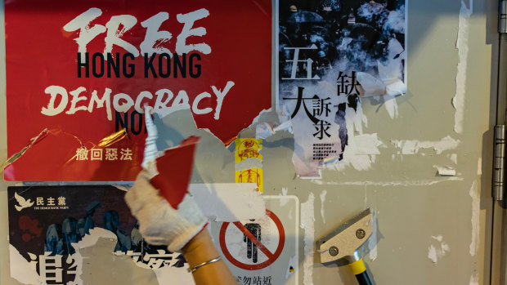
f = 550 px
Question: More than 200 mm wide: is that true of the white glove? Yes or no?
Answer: No

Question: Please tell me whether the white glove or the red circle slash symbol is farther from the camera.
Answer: The red circle slash symbol

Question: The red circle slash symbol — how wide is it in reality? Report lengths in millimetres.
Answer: Around 127 mm

